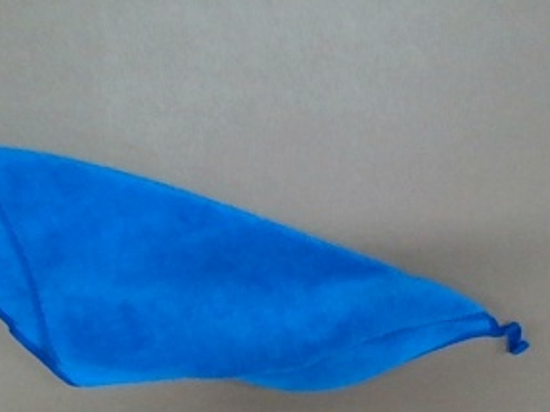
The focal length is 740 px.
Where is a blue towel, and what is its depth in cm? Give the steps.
Position in the image: (129, 278)
Edge pixels: (186, 377), (234, 209)
Size in the image = sqrt((234 - 186)^2 + (377 - 209)^2) = 175 px
Real size: about 11.5 cm
Distance = focal length * real size / size in the image = 740 * 11.5 / 175 = 48.6 cm
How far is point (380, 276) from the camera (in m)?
0.490
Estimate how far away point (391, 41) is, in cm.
46.3
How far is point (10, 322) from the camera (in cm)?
48.9
